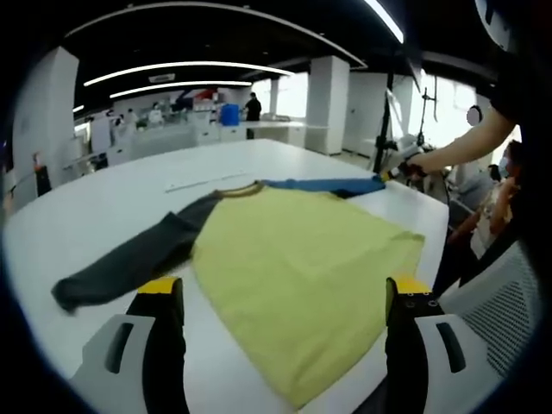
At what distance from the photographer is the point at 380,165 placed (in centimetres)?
89.4

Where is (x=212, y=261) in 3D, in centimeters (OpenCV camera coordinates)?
(-10.4, 8.5, 24.4)

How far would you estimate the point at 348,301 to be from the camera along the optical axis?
0.195 meters

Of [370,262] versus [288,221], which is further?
[288,221]

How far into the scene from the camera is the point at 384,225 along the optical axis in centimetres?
34.6

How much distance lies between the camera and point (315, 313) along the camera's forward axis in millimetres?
181

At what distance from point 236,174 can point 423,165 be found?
22.42 inches

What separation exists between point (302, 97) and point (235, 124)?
10.294 feet

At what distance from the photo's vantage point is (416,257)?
25.8 centimetres

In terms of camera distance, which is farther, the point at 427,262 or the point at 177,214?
the point at 177,214

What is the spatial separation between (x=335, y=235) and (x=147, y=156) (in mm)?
1128

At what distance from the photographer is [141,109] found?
357.3cm

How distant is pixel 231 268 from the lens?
23.7 cm

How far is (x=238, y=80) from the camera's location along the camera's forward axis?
5236 millimetres

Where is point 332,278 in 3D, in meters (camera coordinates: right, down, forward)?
(0.066, 0.101, 0.229)

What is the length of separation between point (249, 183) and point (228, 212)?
165 millimetres
